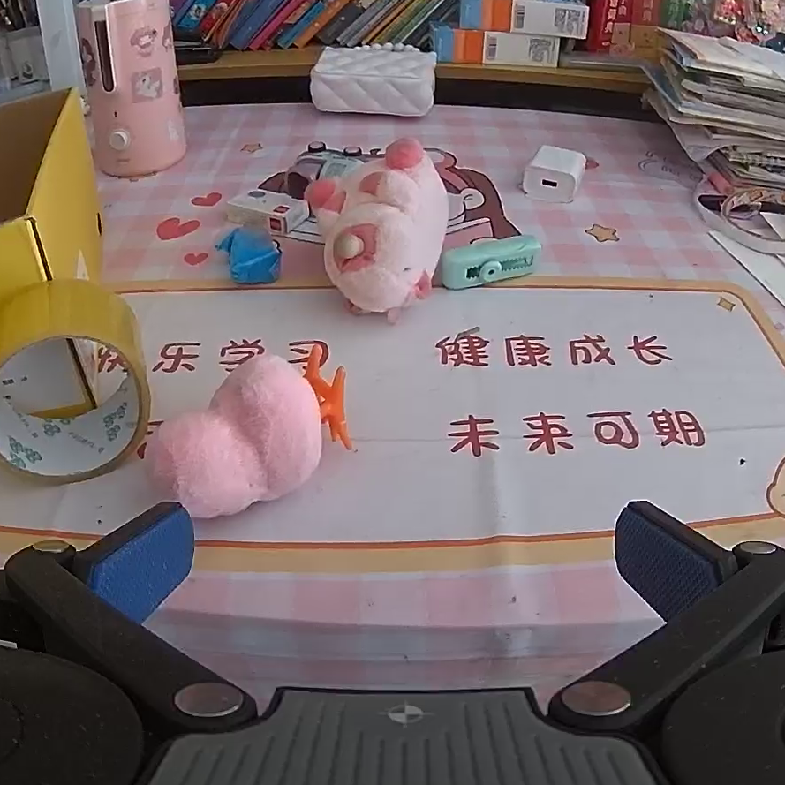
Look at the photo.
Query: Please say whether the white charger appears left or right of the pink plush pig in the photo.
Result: Right.
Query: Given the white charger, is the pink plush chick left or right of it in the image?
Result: Left.
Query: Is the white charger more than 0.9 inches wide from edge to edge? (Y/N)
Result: Y.
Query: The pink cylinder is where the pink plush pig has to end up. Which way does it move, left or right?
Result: Left.
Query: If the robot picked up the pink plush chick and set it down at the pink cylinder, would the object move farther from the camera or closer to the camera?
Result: Farther.
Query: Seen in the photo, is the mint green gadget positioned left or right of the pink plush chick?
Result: Right.
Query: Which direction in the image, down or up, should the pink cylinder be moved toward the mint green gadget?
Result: Down.
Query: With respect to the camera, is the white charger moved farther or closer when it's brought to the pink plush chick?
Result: Closer.
